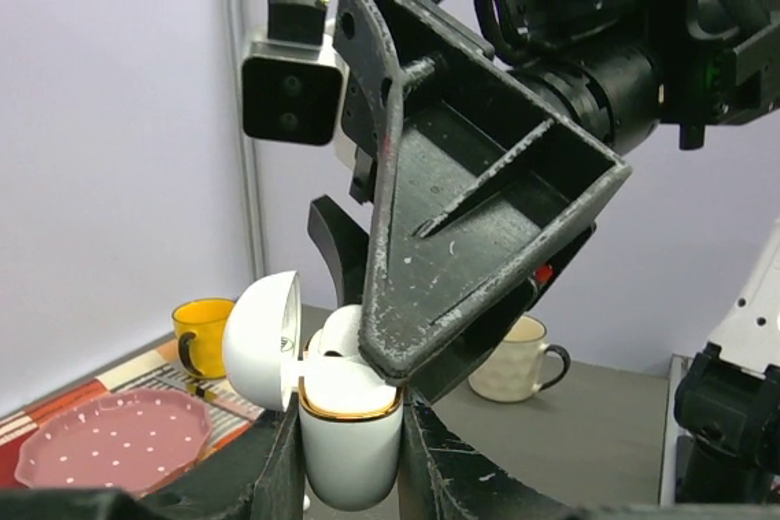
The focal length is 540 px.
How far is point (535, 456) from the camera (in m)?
0.563
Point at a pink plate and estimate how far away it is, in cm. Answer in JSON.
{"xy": [132, 439], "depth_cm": 58.6}
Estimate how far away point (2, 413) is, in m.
0.681
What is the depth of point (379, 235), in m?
0.128
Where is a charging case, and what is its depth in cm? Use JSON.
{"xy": [348, 410], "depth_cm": 10.6}
